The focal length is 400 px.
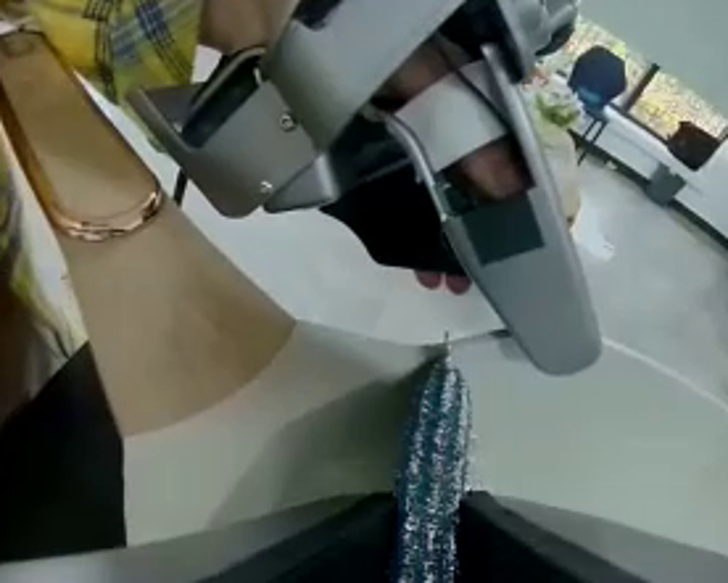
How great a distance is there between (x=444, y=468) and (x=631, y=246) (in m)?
2.529

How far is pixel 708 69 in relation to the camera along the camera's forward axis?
2108 mm

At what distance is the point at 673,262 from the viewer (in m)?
2.106

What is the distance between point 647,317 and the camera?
1.626 m

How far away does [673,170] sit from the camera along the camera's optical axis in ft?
8.384

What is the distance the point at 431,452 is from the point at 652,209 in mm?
3391

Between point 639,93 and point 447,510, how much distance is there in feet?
11.906

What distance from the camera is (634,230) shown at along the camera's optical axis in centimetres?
220.4

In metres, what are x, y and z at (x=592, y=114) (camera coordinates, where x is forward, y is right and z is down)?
(2.495, 1.649, -1.335)

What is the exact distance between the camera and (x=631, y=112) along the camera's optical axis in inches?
104.07

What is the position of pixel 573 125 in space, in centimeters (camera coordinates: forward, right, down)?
(107.4, 63.8, -52.7)

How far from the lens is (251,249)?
1344mm

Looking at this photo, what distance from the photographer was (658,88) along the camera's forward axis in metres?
2.417

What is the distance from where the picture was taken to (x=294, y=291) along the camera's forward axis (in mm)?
1279

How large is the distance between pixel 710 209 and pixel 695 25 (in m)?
1.551

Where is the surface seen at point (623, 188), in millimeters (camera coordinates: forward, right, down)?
(2644, 2005, -825)

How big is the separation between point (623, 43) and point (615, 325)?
2.408 metres
